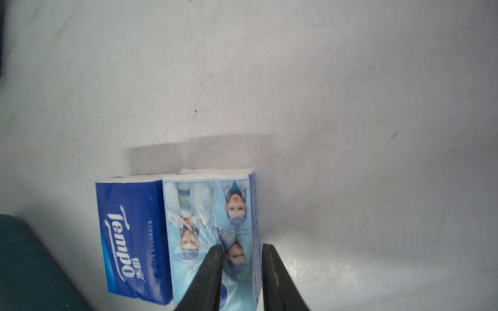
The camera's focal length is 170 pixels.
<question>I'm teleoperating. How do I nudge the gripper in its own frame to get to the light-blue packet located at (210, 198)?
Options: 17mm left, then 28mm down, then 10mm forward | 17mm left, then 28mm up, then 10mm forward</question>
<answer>17mm left, then 28mm up, then 10mm forward</answer>
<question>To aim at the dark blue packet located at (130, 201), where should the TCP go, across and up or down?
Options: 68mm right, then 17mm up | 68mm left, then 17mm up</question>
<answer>68mm left, then 17mm up</answer>
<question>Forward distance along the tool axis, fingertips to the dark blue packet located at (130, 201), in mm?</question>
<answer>20mm.</answer>
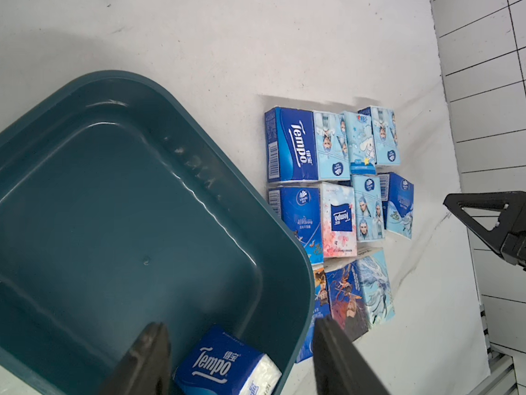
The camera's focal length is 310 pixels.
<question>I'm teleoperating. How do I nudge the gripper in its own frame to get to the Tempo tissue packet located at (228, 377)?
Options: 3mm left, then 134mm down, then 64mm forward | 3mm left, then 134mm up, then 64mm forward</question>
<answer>3mm left, then 134mm down, then 64mm forward</answer>
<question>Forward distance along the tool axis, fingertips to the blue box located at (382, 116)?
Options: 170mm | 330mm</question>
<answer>330mm</answer>
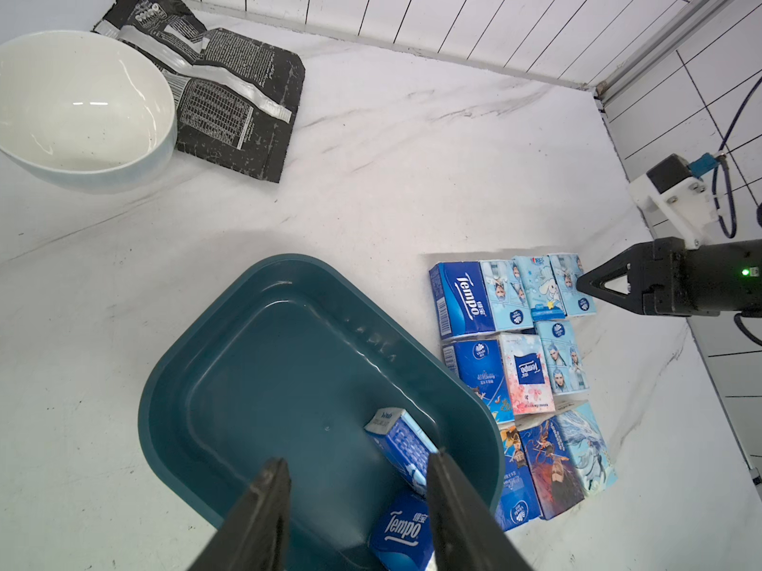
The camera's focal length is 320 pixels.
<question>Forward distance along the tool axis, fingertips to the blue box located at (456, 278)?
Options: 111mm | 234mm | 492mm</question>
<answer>234mm</answer>
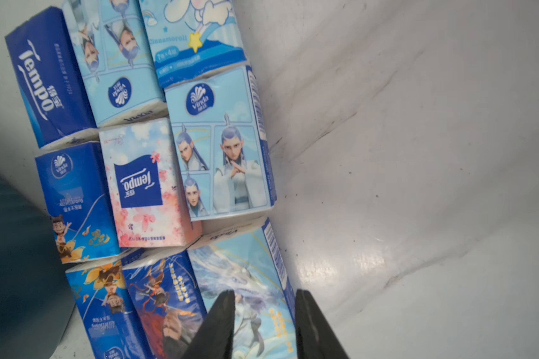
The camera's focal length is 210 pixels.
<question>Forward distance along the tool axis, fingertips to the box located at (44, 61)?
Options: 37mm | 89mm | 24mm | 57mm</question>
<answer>89mm</answer>
